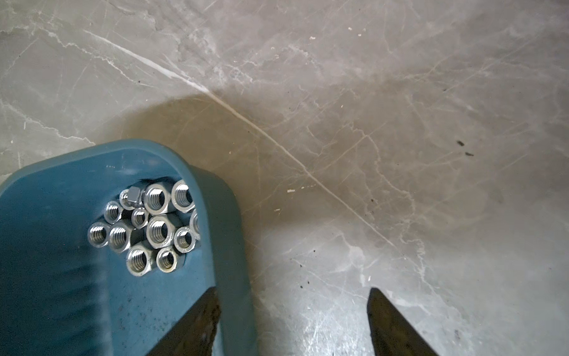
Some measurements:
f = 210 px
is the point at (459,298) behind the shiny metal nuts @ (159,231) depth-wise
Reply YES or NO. NO.
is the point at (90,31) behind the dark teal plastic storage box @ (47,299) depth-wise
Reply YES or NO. YES.
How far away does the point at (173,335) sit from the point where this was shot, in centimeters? 6.8
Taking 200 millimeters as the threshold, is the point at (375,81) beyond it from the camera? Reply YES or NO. NO.
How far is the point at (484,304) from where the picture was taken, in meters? 0.134
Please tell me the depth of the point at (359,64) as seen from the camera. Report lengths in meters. 0.163
